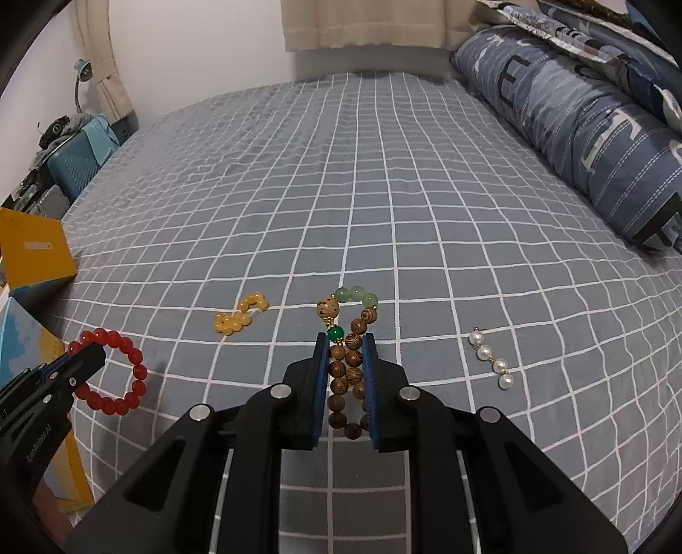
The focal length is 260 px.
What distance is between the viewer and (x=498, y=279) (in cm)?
22.7

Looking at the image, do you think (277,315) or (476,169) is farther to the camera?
(476,169)

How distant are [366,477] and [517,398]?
124mm

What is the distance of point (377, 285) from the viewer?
0.234 meters

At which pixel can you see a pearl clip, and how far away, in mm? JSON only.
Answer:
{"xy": [487, 355], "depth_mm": 172}

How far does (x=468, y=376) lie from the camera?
170 mm

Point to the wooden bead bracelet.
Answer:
[347, 375]

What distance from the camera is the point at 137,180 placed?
0.514 meters

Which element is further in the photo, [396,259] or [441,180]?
[441,180]

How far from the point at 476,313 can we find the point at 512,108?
0.593 m

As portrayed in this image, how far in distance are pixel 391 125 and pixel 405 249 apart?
1.371 ft

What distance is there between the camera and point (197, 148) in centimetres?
56.6

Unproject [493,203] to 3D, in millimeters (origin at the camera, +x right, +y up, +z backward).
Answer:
(202, 103, -315)

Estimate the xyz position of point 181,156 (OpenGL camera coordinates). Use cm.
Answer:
(-45.3, 33.0, -55.4)

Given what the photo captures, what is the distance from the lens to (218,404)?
0.167 metres

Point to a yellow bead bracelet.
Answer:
(238, 318)

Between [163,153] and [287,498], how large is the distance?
0.886 m

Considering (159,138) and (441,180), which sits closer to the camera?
(441,180)

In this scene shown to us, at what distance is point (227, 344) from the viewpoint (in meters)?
0.203

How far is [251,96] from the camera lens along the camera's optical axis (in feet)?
2.398
